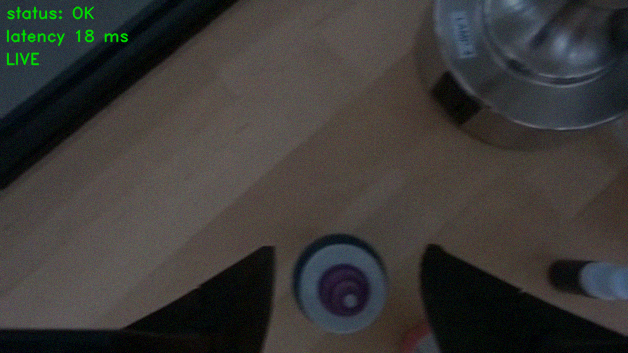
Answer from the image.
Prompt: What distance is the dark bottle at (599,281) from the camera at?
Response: approximately 16.4 centimetres

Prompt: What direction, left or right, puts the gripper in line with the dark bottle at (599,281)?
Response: right

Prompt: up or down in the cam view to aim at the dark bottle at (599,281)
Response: down

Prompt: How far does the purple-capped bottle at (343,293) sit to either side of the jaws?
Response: left by 0.2 centimetres

